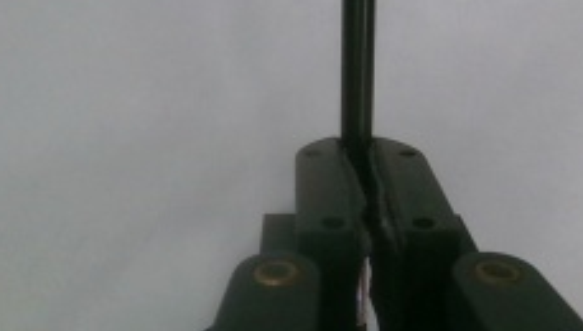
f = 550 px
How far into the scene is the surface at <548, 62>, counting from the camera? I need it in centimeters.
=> 15.4 centimeters from the camera.
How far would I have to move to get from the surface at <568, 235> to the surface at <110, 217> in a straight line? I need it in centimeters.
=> approx 12.1 centimeters
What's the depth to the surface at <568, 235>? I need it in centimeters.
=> Looks like 15.1 centimeters.
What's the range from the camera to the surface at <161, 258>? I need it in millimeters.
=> Roughly 132 millimeters.
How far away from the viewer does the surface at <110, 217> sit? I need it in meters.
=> Its depth is about 0.131 meters.
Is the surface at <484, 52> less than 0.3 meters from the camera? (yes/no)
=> Yes
